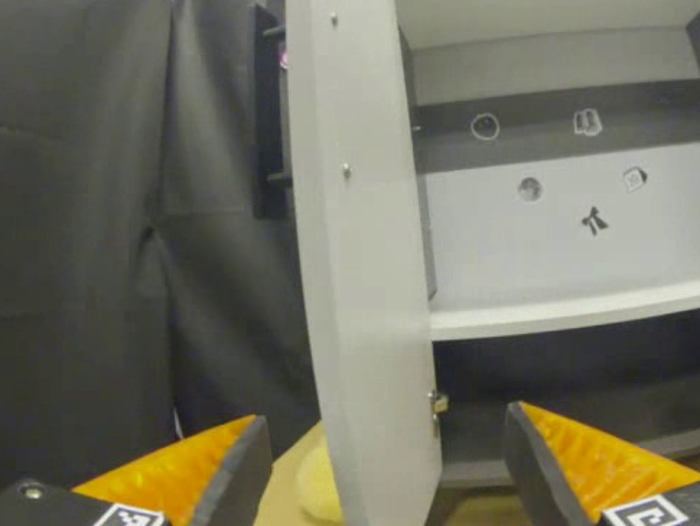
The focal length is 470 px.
Out of the shoe cabinet near (x=589, y=96) and point (x=186, y=354), the one further from the camera is point (x=186, y=354).
Looking at point (x=179, y=203) and point (x=530, y=182), the camera sits closer to point (x=530, y=182).
Along the camera's viewing axis, point (x=215, y=265) is 37.2 inches out.
The depth of point (x=494, y=350) is 27.4 inches.
From the viewpoint of this photo, point (x=619, y=192) is 24.5 inches away.
Point (x=445, y=471) sits 19.3 inches from the camera.
